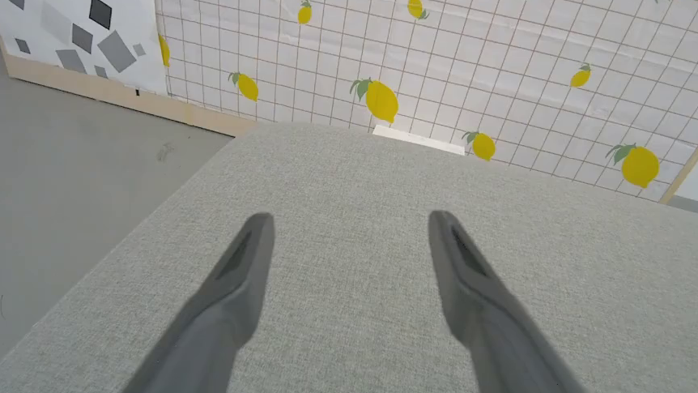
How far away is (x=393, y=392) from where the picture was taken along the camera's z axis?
196mm

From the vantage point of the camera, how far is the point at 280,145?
0.395 meters

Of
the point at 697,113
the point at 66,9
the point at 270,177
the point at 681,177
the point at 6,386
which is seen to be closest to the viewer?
the point at 6,386

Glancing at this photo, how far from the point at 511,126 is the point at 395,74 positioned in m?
0.270

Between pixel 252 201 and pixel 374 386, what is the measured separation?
171mm

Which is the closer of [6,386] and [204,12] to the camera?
[6,386]

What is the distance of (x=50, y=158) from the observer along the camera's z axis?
85.7cm

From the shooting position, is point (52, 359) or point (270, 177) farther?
point (270, 177)

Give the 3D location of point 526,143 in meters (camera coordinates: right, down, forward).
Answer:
(0.384, -0.116, 0.872)

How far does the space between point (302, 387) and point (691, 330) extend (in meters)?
0.254

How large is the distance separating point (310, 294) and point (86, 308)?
0.435 ft

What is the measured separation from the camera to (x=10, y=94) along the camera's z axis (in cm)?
104.8

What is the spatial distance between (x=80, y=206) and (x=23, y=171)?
18.8cm

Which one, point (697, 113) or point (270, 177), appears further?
point (697, 113)

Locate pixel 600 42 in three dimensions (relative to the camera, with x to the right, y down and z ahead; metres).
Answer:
(0.464, -0.285, 0.739)

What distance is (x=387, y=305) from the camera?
23.9 centimetres

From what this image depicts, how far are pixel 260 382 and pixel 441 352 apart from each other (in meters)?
0.097

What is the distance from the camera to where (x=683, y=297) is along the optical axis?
282 millimetres

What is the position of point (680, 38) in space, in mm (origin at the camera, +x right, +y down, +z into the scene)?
(590, -282, 706)

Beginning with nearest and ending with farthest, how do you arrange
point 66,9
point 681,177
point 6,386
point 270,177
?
point 6,386 → point 270,177 → point 681,177 → point 66,9

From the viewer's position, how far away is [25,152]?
85.5cm

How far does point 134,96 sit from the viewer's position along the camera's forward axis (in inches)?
40.58

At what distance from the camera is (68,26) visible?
95.4 cm
